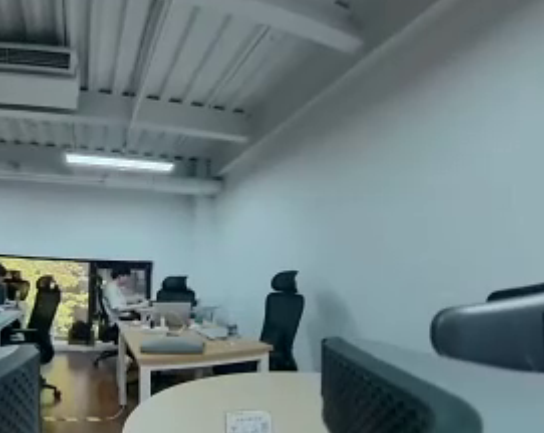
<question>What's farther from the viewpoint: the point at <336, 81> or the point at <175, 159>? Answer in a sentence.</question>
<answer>The point at <175, 159> is the farther one.</answer>
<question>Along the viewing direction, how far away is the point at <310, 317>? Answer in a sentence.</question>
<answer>It's roughly 2.59 meters from the lens.</answer>
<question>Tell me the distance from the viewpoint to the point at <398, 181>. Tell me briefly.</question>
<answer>Around 1.94 meters.</answer>
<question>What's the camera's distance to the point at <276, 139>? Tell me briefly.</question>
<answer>Somewhere near 3.10 meters.</answer>
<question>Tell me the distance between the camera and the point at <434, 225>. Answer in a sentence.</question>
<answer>That's 1.74 meters.</answer>
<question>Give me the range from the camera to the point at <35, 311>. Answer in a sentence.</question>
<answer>The depth is 2.14 meters.</answer>
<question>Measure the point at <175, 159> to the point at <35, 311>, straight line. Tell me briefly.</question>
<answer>Around 2.98 meters, point to point.</answer>
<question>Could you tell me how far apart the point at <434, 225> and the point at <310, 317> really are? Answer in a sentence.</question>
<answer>It comes to 1.31 meters.</answer>
